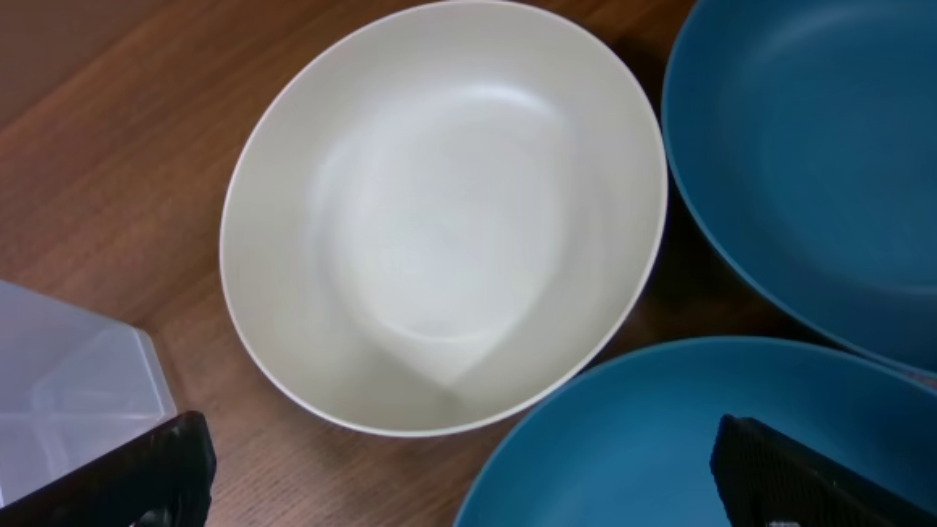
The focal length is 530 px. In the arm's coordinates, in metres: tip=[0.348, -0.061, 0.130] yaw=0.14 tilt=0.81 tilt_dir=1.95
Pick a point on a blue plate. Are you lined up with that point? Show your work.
Blue plate: pixel (598, 472)
Spot straight below the gripper: (547, 439)
Offset right in the picture: about 0.016 m
Offset up in the picture: about -0.012 m
Picture right, in the arm's axes = (cos(yaw), sin(yaw)) = (cos(0.14), sin(0.14)) = (0.990, 0.140)
Picture up, in the arm's axes = (-sin(yaw), cos(yaw)) = (-0.140, 0.990)
Move = offset right * picture right + offset up * picture up = 0.016 * (0.990, 0.140) + (-0.012) * (-0.140, 0.990) = (0.018, -0.010) m
Target = tip + move = (0.348, -0.061) + (0.018, -0.010) = (0.366, -0.071) m
Distance to move = sqrt(0.018^2 + (-0.010)^2) = 0.021 m
Lined up (within 0.02 m)? 0.021 >= 0.02, so no
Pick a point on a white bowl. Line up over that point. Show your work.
White bowl: pixel (446, 198)
Spot straight below the gripper: (547, 439)
Offset right in the picture: about -0.052 m
Offset up in the picture: about 0.119 m
Picture right, in the arm's axes = (cos(yaw), sin(yaw)) = (cos(0.14), sin(0.14)) = (0.990, 0.140)
Picture up, in the arm's axes = (-sin(yaw), cos(yaw)) = (-0.140, 0.990)
Move = offset right * picture right + offset up * picture up = -0.052 * (0.990, 0.140) + 0.119 * (-0.140, 0.990) = (-0.068, 0.111) m
Target = tip + move = (0.348, -0.061) + (-0.068, 0.111) = (0.280, 0.050) m
Distance to move = sqrt((-0.068)^2 + 0.111^2) = 0.130 m
Lined up already (within 0.02 m)? 0.130 >= 0.02, so no
